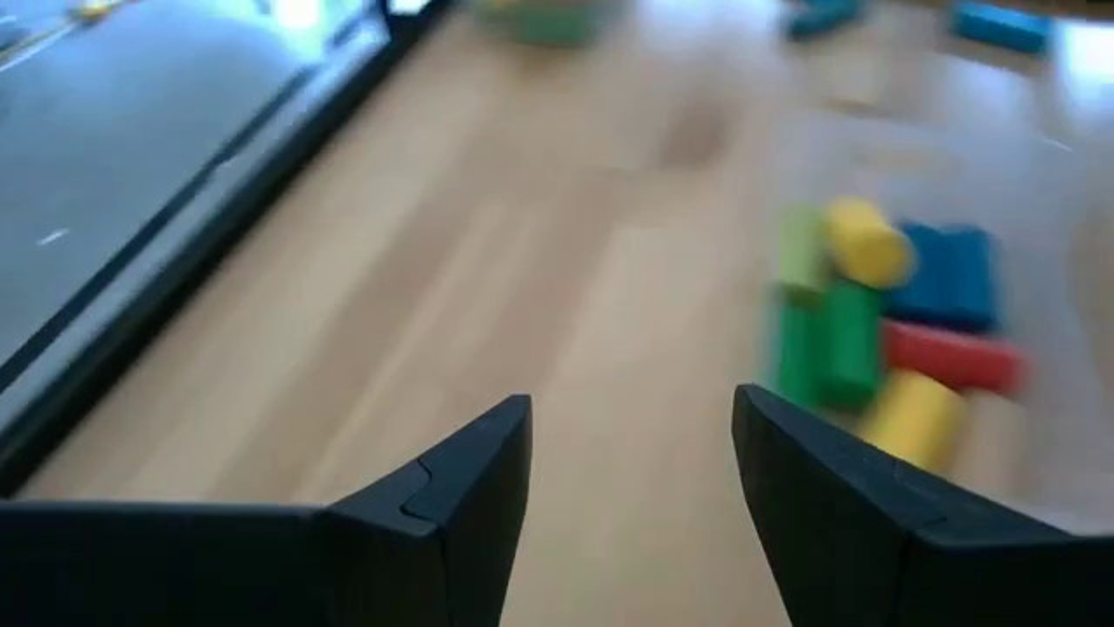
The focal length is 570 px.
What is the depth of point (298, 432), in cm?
30.9
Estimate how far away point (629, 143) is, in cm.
41.5
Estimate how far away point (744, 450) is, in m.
0.10
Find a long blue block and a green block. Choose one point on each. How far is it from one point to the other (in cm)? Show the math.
Long blue block: at (972, 298), depth: about 28.6 cm
Green block: at (853, 302), depth: about 28.9 cm
Offset in the image plane: about 6.0 cm
Depth offset = 28.9 - 28.6 = 0.3 cm
Straight-line distance = sqrt(offset in the image plane^2 + depth offset^2) = sqrt(6.0^2 + 0.3^2) = 6.0 cm
